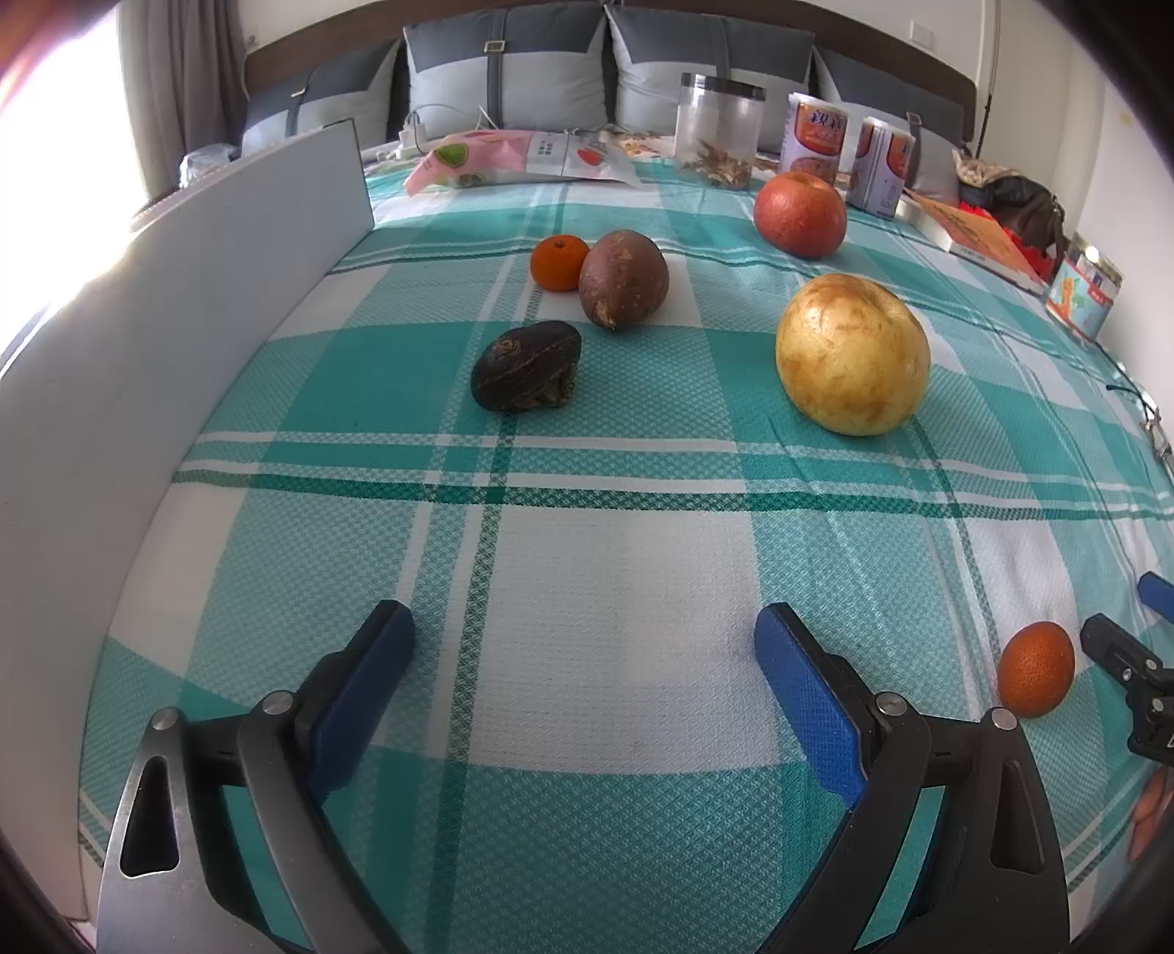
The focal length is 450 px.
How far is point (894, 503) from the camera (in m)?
0.14
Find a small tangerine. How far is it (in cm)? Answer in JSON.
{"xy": [560, 263], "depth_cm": 20.2}
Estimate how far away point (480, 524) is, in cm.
13.3
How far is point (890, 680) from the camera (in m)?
0.10
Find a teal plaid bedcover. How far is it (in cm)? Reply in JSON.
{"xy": [588, 558], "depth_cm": 12.6}
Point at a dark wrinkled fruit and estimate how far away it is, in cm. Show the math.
Location: (527, 365)
Edges: (470, 379), (579, 358)
Size in the image = √((579 - 470)² + (379 - 358)²) = 111 px
Actual size ≈ 3.8 cm
Depth = focal length × actual size / size in the image = 450 × 3.8 / 111 = 15.4 cm
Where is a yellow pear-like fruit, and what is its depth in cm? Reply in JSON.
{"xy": [852, 354], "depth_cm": 12.4}
